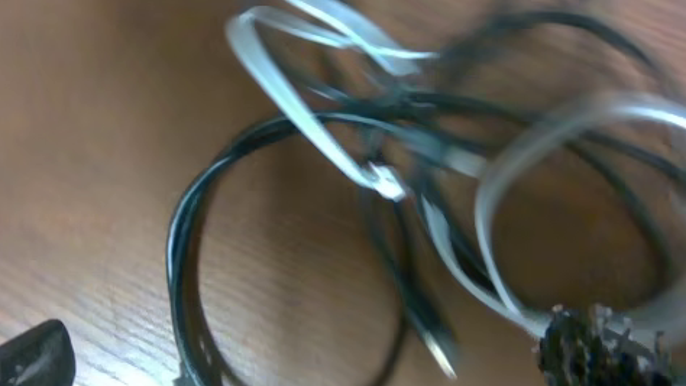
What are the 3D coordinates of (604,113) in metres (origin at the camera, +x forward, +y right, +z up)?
(0.239, 0.125, 0.039)

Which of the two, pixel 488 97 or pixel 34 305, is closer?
pixel 34 305

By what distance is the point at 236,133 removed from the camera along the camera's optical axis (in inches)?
8.62

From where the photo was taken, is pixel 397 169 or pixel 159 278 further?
pixel 397 169

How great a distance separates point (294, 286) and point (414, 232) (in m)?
0.059

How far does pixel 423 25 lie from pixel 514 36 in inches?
1.82

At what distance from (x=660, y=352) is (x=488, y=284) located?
76mm

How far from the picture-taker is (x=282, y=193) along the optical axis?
21.3 centimetres

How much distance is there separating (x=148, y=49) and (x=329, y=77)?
91 millimetres

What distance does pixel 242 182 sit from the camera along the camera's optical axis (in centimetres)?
21.3

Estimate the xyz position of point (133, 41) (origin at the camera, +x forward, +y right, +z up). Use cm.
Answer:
(22.6, -10.5, 7.7)

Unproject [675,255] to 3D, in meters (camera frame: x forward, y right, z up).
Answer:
(0.224, 0.148, -0.028)

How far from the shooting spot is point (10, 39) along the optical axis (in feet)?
0.725

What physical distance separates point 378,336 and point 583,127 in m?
0.140

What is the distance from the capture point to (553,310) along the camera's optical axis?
0.211 m

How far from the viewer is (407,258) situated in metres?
0.211

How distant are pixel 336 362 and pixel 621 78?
0.641 feet

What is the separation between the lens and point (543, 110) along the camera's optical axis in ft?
0.777

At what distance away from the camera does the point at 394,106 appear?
0.230 m

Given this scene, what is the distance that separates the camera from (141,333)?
19.2 centimetres

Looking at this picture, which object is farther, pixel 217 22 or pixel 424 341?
pixel 217 22
